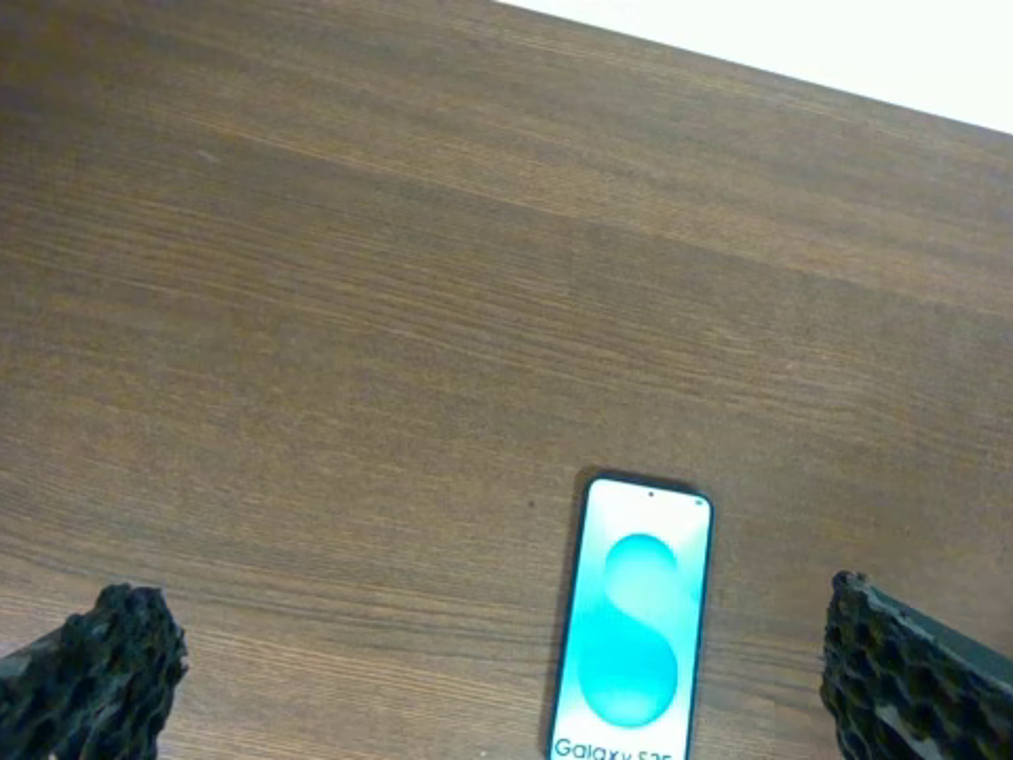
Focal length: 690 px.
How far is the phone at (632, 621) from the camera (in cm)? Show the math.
True size ~ 7.4 cm
Edge pixels: (569, 614), (699, 630)
Size in the image = sqrt((699 - 569)**2 + (630 - 614)**2) = 131 px
Depth = focal length * true size / size in the image = 690 * 7.4 / 131 = 39.0 cm
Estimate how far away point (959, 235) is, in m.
0.47
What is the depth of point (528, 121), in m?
0.45
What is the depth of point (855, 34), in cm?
44.3
